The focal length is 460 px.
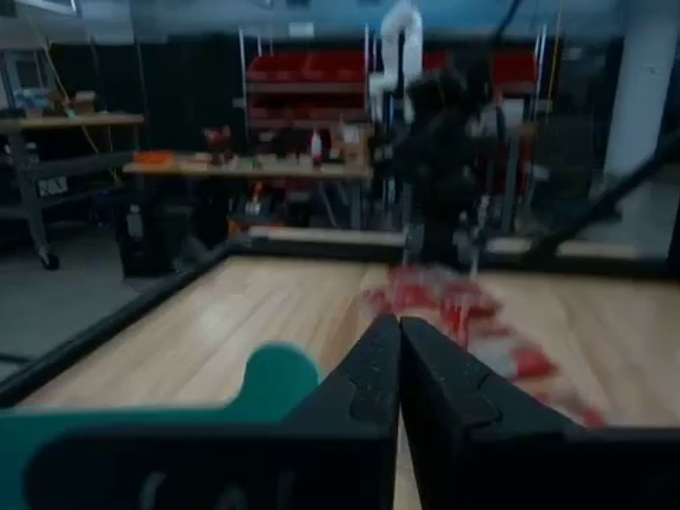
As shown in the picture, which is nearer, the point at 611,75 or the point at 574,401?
the point at 574,401

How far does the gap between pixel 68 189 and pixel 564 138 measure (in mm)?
3690

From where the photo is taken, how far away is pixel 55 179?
3.502 meters

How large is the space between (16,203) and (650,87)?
17.752 ft

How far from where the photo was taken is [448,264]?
72.6cm

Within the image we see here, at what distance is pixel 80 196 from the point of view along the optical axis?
11.888ft

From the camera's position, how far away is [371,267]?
2.513 feet

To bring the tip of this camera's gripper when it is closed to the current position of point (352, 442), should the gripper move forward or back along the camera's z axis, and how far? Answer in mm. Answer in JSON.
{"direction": "back", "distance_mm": 74}

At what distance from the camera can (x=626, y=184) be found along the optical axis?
0.644 meters

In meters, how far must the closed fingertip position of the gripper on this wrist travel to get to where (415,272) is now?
0.583

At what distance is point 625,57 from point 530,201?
213.4 centimetres

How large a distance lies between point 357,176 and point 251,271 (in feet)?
6.775

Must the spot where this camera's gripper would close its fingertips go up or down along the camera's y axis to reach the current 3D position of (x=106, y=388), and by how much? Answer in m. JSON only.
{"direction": "down", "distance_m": 0.106}

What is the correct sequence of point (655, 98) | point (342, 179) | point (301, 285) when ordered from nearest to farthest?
point (301, 285)
point (342, 179)
point (655, 98)

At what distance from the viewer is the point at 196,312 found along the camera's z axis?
60.3cm

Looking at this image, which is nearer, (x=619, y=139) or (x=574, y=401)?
(x=574, y=401)

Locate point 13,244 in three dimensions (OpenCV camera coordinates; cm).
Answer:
(-253.1, -8.1, 366.1)

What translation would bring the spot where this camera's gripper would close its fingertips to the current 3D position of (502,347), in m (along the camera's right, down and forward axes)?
(0.153, 0.076, 0.357)

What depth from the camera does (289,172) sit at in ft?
9.346

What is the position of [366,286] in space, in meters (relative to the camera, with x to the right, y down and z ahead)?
(0.040, 0.047, 0.681)

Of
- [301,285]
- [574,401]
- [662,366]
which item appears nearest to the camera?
[574,401]

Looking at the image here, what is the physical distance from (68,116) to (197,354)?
3.756 metres

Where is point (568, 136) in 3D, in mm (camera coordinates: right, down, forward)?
(1592, -822, 3102)

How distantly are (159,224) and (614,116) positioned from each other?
4.096m

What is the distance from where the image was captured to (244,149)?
3349mm

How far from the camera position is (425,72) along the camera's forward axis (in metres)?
0.593

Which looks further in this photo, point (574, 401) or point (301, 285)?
point (301, 285)
